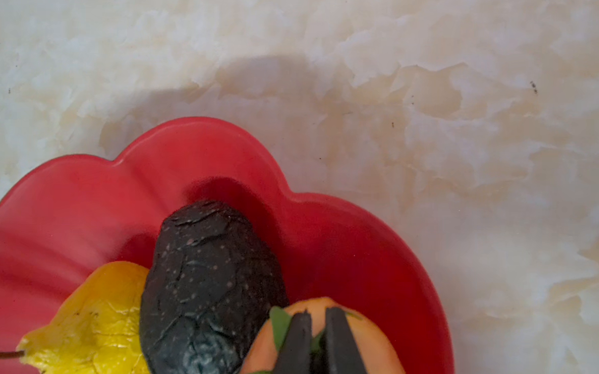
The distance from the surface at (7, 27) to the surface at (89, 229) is 205 millimetres.
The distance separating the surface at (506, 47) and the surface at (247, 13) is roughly 156 millimetres.
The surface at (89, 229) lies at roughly 183 millimetres from the camera.
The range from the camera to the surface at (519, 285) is 157 millimetres.
